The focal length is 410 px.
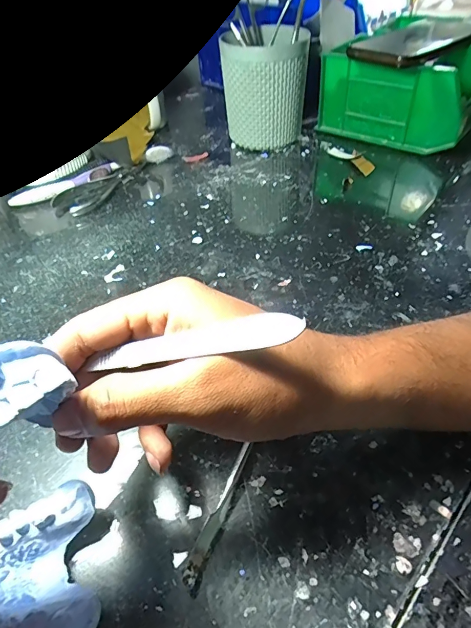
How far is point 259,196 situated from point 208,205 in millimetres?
54

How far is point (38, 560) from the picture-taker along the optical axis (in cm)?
19.2

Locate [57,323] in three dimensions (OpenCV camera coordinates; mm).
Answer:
(-136, 8, 313)

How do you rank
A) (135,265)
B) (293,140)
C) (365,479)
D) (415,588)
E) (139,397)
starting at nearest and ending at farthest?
(139,397)
(415,588)
(365,479)
(135,265)
(293,140)

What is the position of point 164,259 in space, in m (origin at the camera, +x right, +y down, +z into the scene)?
(-0.063, -0.047, 0.360)

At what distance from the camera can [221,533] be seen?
203mm

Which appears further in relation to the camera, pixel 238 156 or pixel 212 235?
pixel 238 156

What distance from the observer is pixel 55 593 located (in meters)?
0.18

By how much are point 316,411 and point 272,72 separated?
384mm

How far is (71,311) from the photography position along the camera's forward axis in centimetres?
32.2

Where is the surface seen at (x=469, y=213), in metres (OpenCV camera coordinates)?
(0.214, -0.092, 0.376)

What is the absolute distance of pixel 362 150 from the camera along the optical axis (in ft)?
1.54

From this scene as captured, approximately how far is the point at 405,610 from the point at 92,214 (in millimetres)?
398

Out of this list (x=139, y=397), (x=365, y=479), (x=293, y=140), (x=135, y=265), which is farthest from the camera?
(x=293, y=140)

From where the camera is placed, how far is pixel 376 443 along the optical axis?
0.23 meters

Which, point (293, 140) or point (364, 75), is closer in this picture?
point (364, 75)

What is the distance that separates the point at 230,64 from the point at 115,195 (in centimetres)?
18.7

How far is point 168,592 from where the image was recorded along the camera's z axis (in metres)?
0.19

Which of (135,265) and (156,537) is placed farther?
(135,265)

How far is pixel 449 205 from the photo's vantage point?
38.9 centimetres

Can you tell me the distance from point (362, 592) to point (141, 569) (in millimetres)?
101

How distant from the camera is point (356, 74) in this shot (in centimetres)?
45.6

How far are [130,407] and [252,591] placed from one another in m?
0.11
